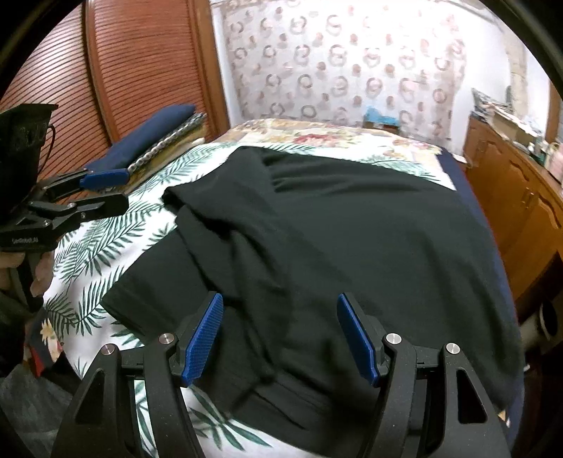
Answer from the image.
(1) Tell me if pixel (306,359) is nearer to the camera than 24 cm.
A. Yes
B. No
Solution: A. Yes
(2) whether pixel (169,285) is farther from the viewer than pixel (283,121)
A. Yes
B. No
Solution: B. No
(3) Give me the range from the camera to pixel (422,81).
A. 67.8 cm
B. 194.7 cm
C. 114.9 cm
Solution: C. 114.9 cm
(4) the depth at pixel (175,260)?
A. 16.4 cm
B. 35.6 cm
Solution: A. 16.4 cm
(5) Which of pixel (257,113) and pixel (449,277) is the camera farther from?
A. pixel (257,113)
B. pixel (449,277)
Solution: A. pixel (257,113)
